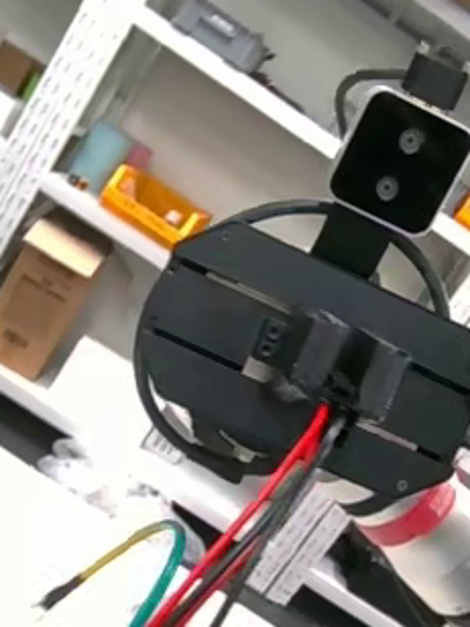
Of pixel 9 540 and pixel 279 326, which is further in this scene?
pixel 9 540

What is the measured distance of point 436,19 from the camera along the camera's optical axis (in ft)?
7.843

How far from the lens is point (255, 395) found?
27.4 cm

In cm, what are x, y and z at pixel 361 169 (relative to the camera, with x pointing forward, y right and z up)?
(29.8, 4.6, 5.1)

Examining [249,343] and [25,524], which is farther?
[25,524]

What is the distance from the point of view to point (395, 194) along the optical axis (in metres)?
0.298

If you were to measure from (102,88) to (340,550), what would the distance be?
167.7 centimetres

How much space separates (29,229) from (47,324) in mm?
308

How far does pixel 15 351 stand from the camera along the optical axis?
104.62 inches

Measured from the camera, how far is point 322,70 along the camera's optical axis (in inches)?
107.09

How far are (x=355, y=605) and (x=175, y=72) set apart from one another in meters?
1.889

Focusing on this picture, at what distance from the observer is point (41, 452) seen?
249.1 cm

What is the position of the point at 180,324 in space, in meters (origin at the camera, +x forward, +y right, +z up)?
(0.274, -0.018, -0.005)

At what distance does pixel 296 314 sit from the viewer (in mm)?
260

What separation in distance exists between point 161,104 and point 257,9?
1.412 ft

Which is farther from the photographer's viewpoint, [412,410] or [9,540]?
[9,540]

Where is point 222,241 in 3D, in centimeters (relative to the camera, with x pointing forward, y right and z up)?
(27.5, -0.4, 2.3)

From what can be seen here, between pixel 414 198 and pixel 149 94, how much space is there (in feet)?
8.611

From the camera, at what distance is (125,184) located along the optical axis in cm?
260.1

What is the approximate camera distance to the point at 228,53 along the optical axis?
232.2cm

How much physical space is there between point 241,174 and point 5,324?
0.943m
